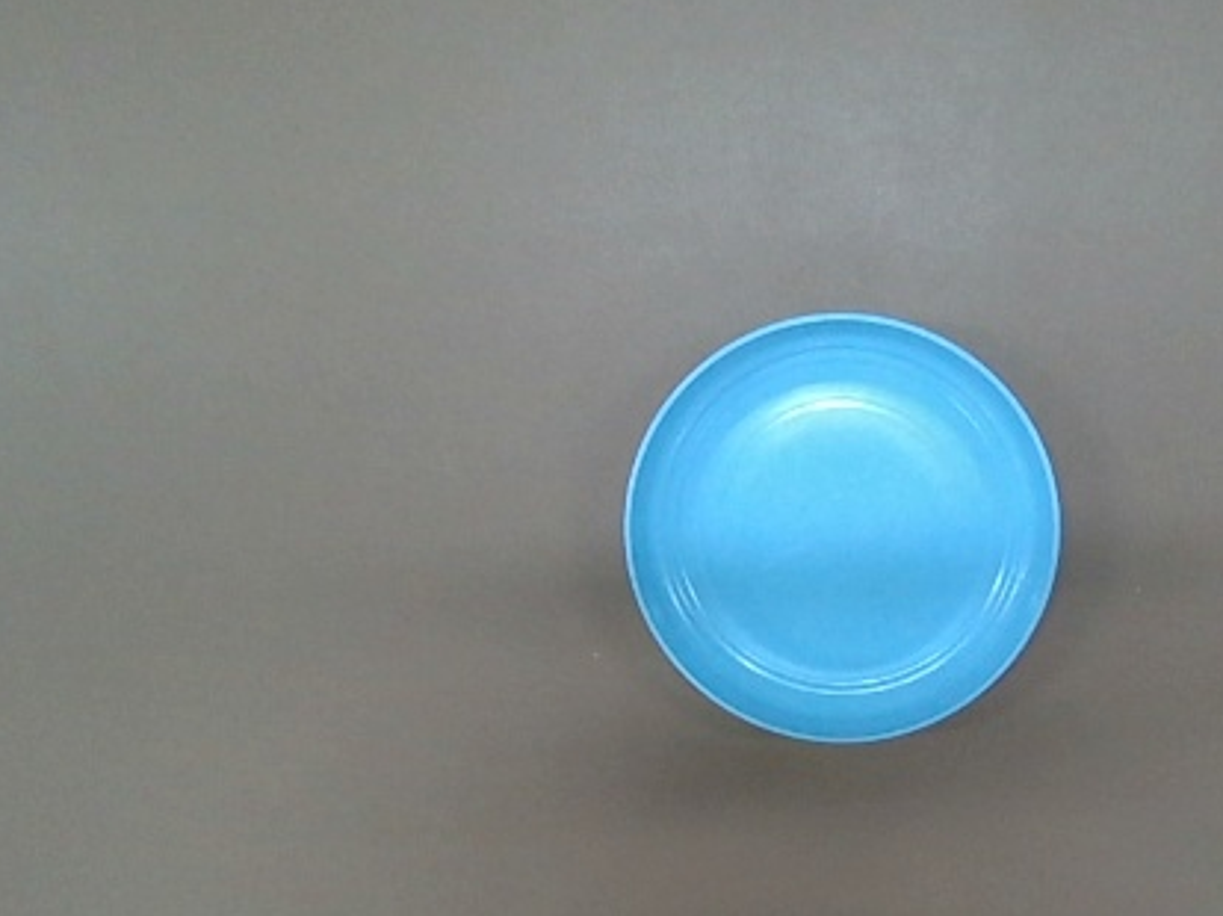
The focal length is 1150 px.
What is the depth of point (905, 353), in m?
0.512
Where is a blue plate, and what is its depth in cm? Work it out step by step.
Pixel: (843, 491)
Endpoints: (627, 527), (1059, 527)
Apparent size = 1059 - 627 = 432 px
Actual size: about 19.6 cm
Distance from the camera = focal length * actual size / apparent size = 1150 * 19.6 / 432 = 52.2 cm
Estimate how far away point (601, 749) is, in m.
0.573
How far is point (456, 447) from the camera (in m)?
0.543
